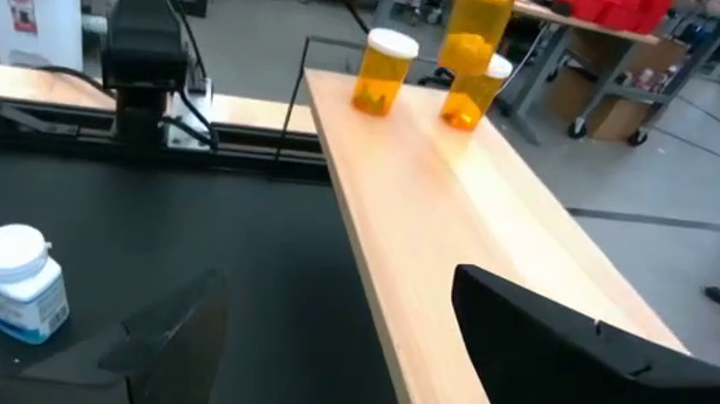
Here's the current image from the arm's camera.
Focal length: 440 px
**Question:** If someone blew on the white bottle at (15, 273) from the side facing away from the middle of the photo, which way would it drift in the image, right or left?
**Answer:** right

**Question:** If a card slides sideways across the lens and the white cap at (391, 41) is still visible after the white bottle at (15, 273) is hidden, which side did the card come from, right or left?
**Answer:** left

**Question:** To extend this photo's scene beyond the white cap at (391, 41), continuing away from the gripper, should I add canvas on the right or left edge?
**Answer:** right

